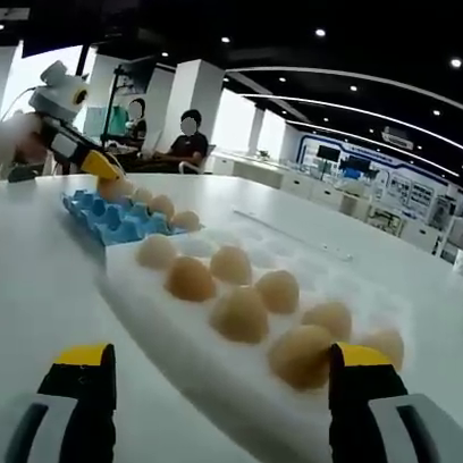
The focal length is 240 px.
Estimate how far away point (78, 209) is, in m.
0.30
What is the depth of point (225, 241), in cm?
30.5
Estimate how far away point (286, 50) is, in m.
2.99
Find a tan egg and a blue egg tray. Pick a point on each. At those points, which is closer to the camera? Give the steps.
Tan egg: pixel (238, 317), depth: about 15.3 cm
Blue egg tray: pixel (120, 221), depth: about 29.8 cm
Compare the depths: 15.3 < 29.8
Closer to the camera: tan egg
